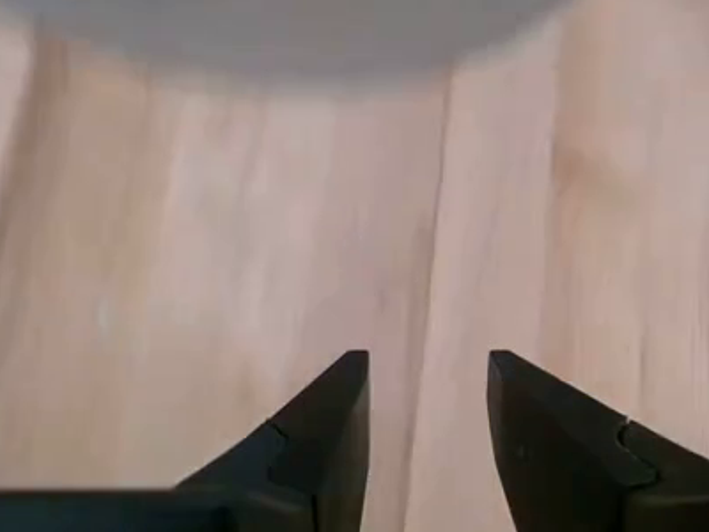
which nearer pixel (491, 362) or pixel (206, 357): pixel (491, 362)
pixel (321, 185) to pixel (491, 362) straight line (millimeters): 118
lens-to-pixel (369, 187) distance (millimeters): 208
